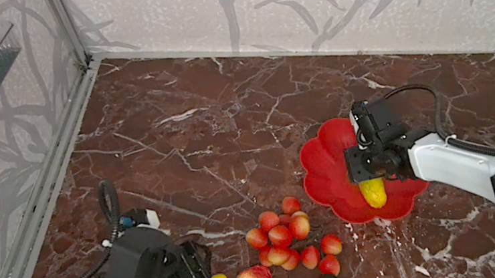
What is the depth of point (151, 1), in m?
1.159
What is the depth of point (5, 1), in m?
0.966
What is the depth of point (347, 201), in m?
0.978
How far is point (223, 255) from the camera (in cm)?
91.3
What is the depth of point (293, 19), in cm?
120.1
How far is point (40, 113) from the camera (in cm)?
109.6
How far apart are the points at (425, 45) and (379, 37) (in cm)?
12.6
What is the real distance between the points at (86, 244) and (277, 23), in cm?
64.2
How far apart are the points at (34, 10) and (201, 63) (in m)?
0.385
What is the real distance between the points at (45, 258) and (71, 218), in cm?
8.4
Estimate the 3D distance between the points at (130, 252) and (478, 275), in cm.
62.6
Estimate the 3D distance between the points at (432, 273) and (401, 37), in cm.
59.3
